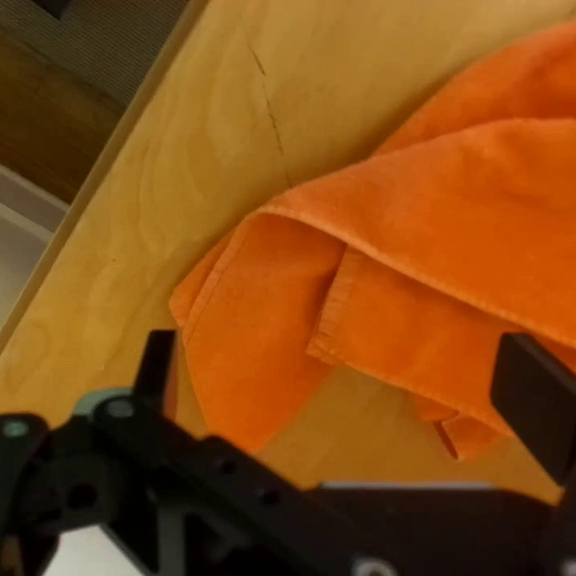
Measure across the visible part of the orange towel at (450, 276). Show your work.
Physical size ~ 26.1 cm
Edges: (450, 82), (450, 447)
Apparent size = 447 - 82 = 365 px
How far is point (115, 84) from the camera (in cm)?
109.2
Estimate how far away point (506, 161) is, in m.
0.329
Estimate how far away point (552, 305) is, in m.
0.379
